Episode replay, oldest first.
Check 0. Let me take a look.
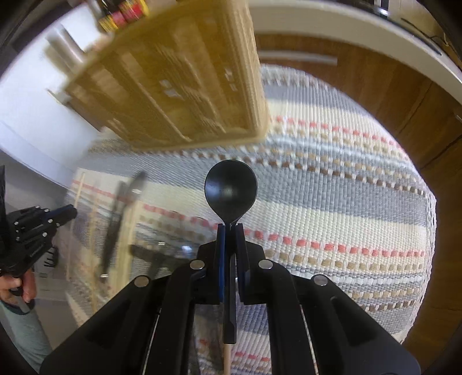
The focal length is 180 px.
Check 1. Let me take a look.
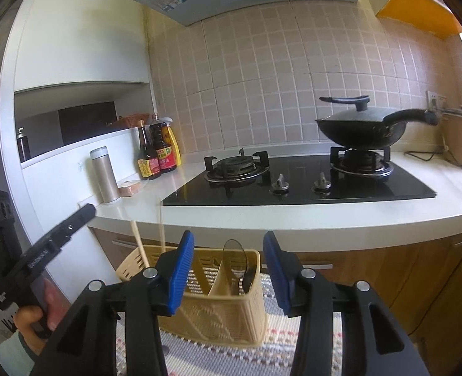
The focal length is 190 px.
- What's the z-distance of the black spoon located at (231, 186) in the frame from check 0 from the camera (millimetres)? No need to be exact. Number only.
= 124
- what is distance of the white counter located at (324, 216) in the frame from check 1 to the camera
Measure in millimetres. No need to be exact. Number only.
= 314
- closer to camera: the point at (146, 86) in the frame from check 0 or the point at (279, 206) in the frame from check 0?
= point at (146, 86) in the frame from check 0
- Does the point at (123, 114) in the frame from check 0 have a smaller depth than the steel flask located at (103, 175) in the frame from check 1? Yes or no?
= Yes.
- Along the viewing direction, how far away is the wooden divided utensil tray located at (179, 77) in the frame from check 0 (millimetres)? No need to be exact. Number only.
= 105
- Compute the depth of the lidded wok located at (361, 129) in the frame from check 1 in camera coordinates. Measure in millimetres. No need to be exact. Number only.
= 373
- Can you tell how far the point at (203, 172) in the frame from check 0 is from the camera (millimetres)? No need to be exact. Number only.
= 183
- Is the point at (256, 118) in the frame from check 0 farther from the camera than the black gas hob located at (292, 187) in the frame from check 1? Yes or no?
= No.
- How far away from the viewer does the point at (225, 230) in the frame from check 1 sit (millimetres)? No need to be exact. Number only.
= 342
